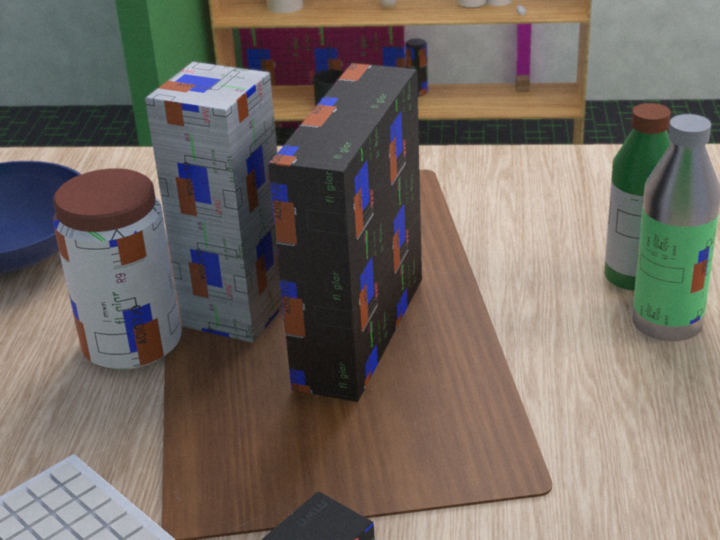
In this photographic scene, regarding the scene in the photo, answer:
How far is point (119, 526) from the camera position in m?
0.801

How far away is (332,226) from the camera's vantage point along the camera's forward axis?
837 millimetres

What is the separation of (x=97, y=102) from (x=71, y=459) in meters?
2.807

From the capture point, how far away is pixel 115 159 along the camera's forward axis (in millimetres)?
1289

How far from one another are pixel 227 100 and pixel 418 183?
0.193m

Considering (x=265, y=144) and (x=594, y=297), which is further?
(x=594, y=297)

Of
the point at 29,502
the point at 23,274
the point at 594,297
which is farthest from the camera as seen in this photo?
the point at 23,274

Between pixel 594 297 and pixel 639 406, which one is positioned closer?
pixel 639 406

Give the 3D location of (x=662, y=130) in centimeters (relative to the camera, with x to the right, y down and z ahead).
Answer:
(24.6, -11.3, 96.4)

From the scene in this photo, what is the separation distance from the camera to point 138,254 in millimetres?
913

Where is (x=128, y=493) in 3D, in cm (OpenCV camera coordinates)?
(-16.6, 16.0, 85.2)

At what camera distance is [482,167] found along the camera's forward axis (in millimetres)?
1233

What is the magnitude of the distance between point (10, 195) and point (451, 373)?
1.694 ft

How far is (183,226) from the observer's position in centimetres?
95.3

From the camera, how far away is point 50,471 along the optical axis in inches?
33.64

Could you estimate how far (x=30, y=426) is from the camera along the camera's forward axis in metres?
0.919

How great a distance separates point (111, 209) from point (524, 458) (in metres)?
0.358
